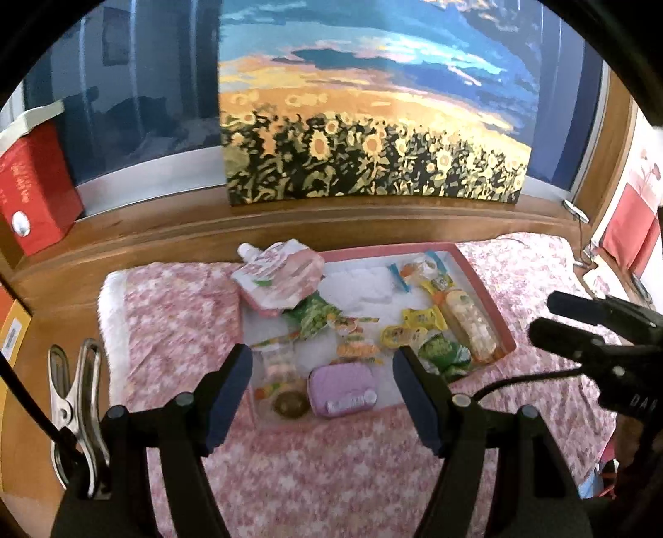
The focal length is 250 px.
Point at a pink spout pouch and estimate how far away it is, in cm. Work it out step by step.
Position in the image: (282, 280)
Endpoints: (235, 282), (323, 273)
Size in the image = √((323 - 235)² + (282 - 273)²) = 88 px
True size ≈ 7.8 cm
Distance = focal length · true size / size in the image = 250 · 7.8 / 88 = 22.2 cm
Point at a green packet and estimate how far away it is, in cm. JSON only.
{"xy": [442, 356], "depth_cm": 21.2}
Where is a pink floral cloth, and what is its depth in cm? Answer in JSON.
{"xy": [331, 475], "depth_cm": 16.1}
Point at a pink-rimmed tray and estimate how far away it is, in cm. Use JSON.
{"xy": [373, 250], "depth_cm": 29.8}
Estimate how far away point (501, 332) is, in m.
0.24
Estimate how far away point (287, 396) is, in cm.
19.9
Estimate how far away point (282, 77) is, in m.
0.19
